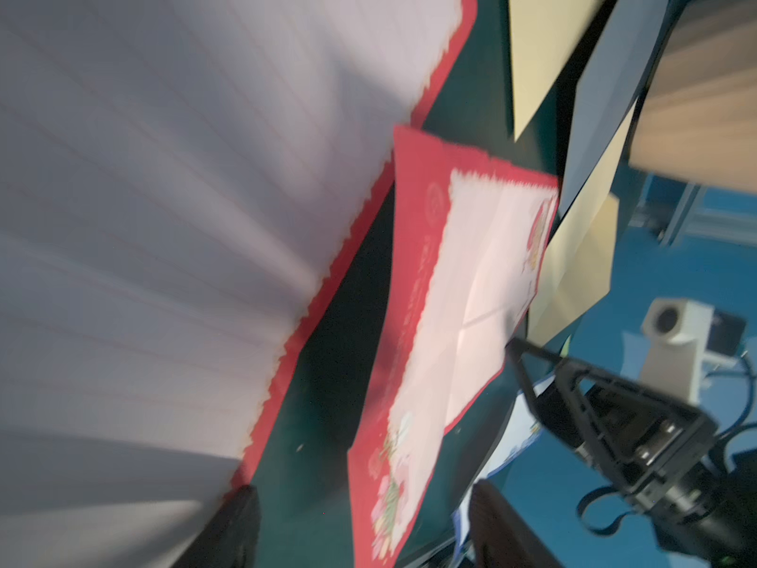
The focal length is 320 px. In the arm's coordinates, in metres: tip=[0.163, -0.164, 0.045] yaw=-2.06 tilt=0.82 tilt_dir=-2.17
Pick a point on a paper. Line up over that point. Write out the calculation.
Paper: at (548, 26)
Where the gripper would land: (296, 418)
Gap right in the picture ≈ 0.149 m
Gap up in the picture ≈ 0.119 m
Picture right, in the arm's axes = (cos(yaw), sin(yaw)) = (cos(-2.06), sin(-2.06)) = (-0.470, -0.883)
Picture up, in the arm's axes = (-sin(yaw), cos(yaw)) = (0.883, -0.470)
Move = gap right * picture right + gap up * picture up = 0.149 * (-0.470, -0.883) + 0.119 * (0.883, -0.470) = (0.035, -0.187) m
New position = tip + move = (0.163, -0.164) + (0.035, -0.187) = (0.198, -0.351) m
Distance to move = sqrt(0.035^2 + (-0.187)^2) = 0.190 m
Lined up to begin with (within 0.02 m)? 0.190 >= 0.02, so no
